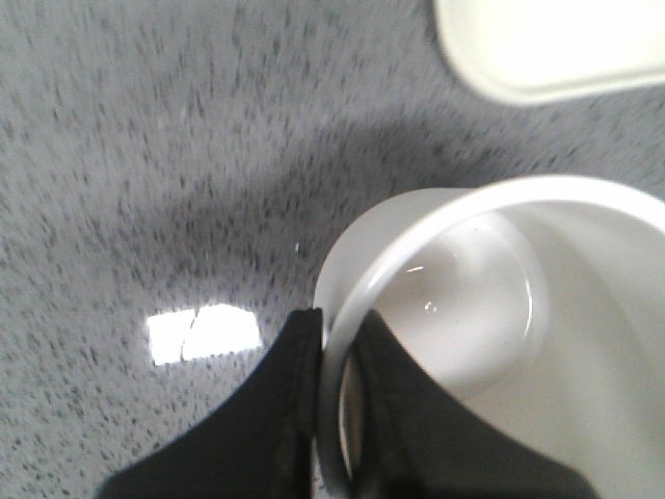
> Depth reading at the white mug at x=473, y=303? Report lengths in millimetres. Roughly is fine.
188 mm
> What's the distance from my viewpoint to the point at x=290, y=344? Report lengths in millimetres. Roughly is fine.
100 mm
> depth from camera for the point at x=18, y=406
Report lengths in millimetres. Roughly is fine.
199 mm
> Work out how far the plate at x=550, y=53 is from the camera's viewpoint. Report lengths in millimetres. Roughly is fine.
206 mm
